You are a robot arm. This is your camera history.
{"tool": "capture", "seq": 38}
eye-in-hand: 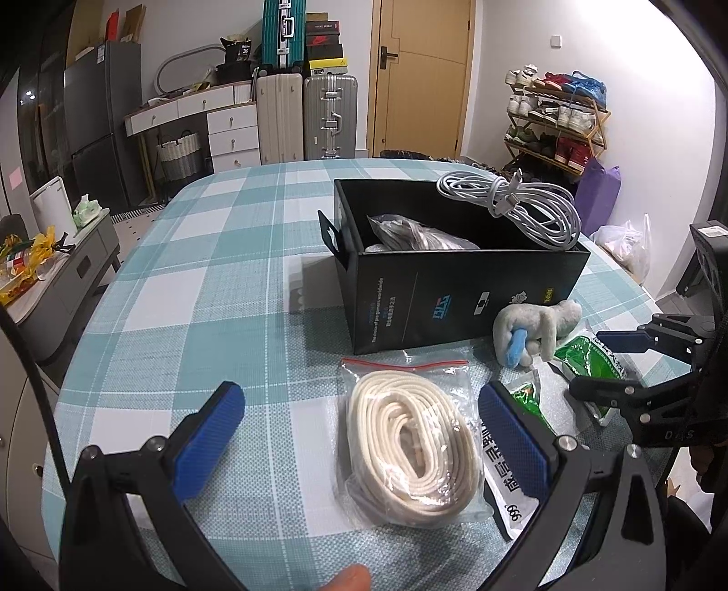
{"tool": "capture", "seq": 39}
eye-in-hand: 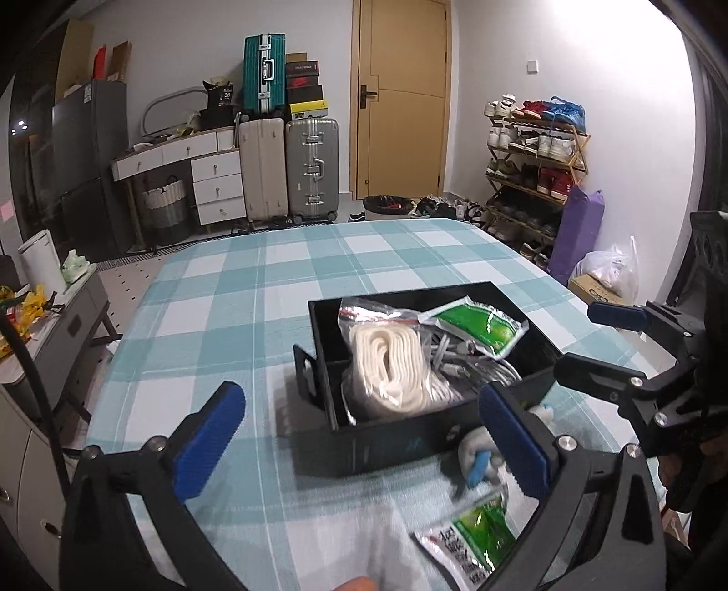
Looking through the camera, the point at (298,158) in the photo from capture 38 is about 164.1 cm away.
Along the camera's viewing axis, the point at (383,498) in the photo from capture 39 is 15.5 cm out.
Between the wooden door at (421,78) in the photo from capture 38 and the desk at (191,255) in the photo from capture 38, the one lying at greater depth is the wooden door.
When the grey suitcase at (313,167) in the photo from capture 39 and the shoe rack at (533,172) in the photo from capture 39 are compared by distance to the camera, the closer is the shoe rack.
